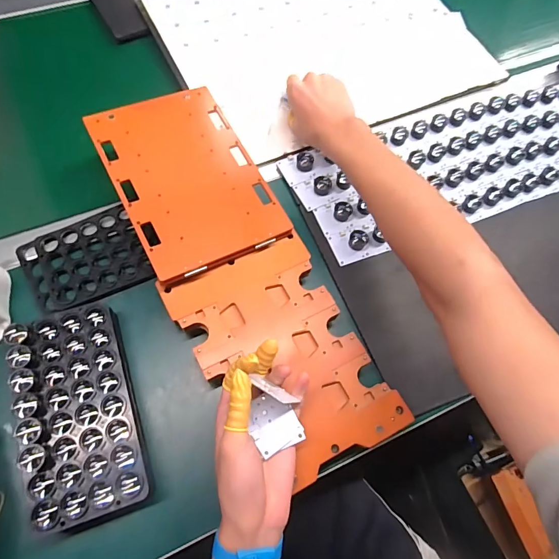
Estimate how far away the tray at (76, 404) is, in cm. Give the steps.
Opposite edges: (49, 317), (95, 523)
True size ≈ 20.2 cm
Size in the image = sqrt((95 - 49)^2 + (523 - 317)^2) = 211 px
Focal length ≈ 380 px
Depth = focal length * true size / size in the image = 380 * 20.2 / 211 = 36.4 cm
